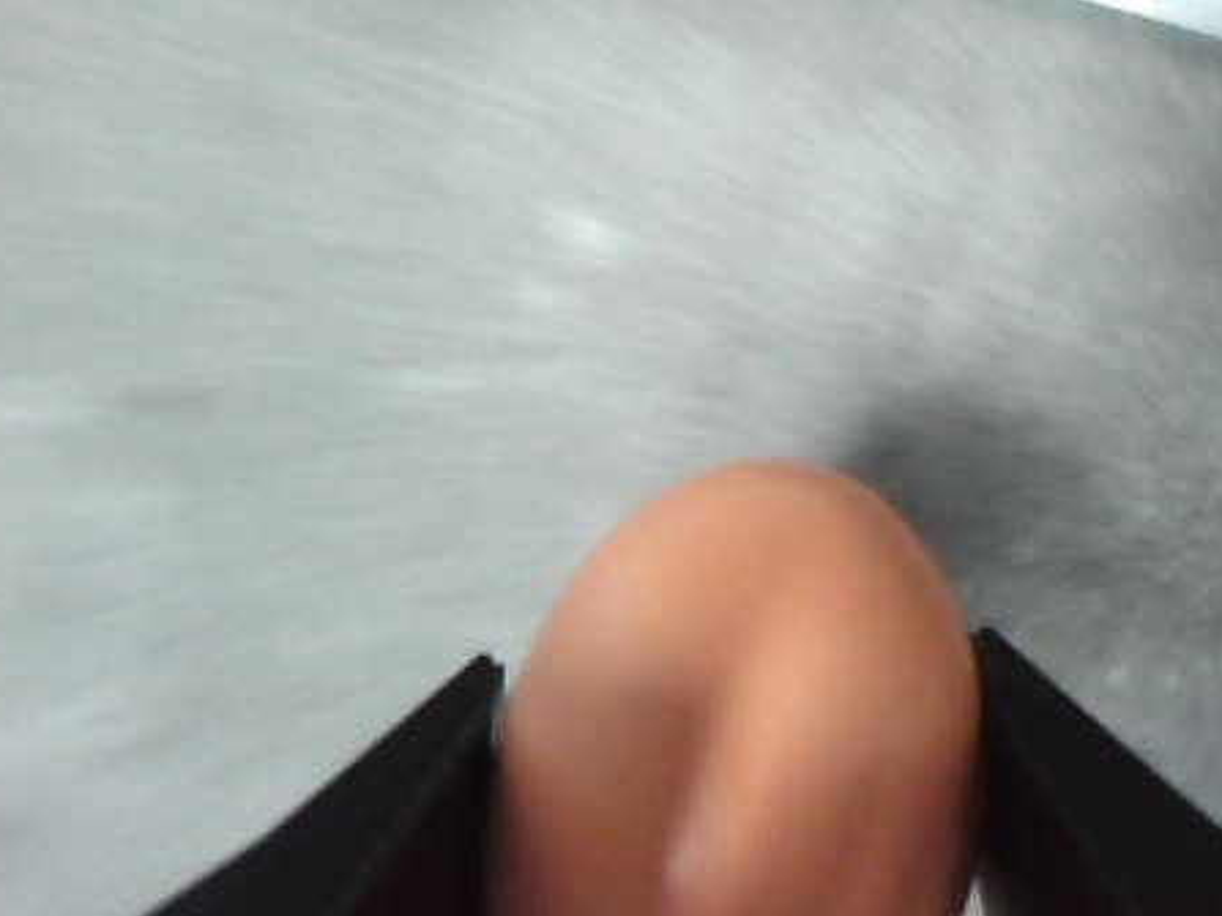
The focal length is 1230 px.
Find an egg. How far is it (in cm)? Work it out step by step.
Position in the image: (739, 725)
Edges: (498, 754), (974, 754)
Size in pixels = 974 - 498 = 476 px
Real size ≈ 3.7 cm
Depth = focal length × real size / size in pixels = 1230 × 3.7 / 476 = 9.6 cm
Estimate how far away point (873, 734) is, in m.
0.09
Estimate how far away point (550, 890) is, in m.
0.09
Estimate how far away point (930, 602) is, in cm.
10.4
